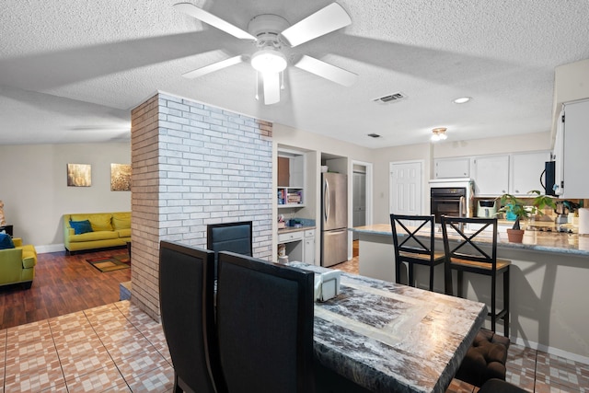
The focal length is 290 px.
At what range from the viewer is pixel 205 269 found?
116cm

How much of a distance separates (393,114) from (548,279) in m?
2.27

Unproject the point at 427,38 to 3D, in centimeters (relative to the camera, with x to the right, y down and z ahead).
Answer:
(85, -101, 183)

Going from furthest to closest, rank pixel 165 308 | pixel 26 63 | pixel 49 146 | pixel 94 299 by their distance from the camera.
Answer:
pixel 49 146
pixel 94 299
pixel 26 63
pixel 165 308

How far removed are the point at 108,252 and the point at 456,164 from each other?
7645 millimetres

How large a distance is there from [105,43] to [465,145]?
17.9ft

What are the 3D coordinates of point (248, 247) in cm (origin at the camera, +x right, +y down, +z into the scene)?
(-42, 46, 262)

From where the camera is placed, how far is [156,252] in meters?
2.89

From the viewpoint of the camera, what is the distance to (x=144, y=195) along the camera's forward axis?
3.14 meters

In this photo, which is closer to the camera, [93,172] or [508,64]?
[508,64]

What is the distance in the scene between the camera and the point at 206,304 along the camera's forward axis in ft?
3.81

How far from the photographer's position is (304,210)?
196 inches

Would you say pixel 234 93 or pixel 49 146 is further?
pixel 49 146

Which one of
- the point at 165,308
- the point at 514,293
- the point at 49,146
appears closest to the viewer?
the point at 165,308

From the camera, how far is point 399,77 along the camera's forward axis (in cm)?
246

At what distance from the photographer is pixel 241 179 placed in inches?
141

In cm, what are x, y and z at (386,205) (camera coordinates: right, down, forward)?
(193, 19, 599)

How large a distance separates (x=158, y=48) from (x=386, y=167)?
4990mm

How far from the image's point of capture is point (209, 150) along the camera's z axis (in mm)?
3242

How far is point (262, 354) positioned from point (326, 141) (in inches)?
171

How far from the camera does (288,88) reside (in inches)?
108

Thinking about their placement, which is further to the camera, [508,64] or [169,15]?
[508,64]

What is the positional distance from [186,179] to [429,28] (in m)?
2.51
